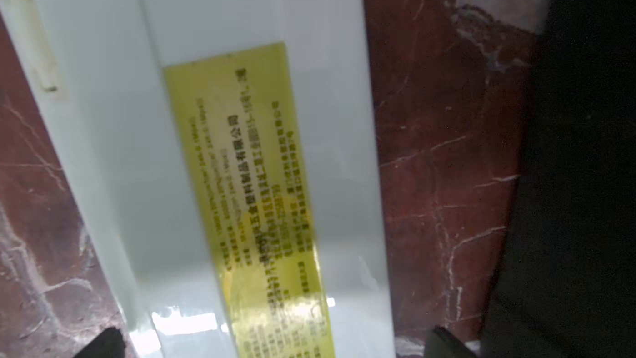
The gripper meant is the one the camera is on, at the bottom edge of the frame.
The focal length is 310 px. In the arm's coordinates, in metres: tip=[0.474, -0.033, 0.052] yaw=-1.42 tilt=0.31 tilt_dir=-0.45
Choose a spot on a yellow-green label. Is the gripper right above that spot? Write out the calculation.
Yellow-green label: at (233, 105)
Going straight down, the gripper lands at: (274, 338)
Offset right in the image ≈ -0.011 m
Offset up in the image ≈ 0.067 m
Image right, in the arm's axes = (cos(yaw), sin(yaw)) = (cos(-1.42), sin(-1.42)) = (0.150, -0.989)
Image up, in the arm's axes = (-sin(yaw), cos(yaw)) = (0.989, 0.150)
Move = offset right * image right + offset up * image up = -0.011 * (0.150, -0.989) + 0.067 * (0.989, 0.150) = (0.065, 0.021) m
Target = tip + move = (0.474, -0.033) + (0.065, 0.021) = (0.539, -0.012) m
Length of the move = sqrt(0.065^2 + 0.021^2) = 0.068 m
Lined up (within 0.02 m)? 0.068 >= 0.02, so no
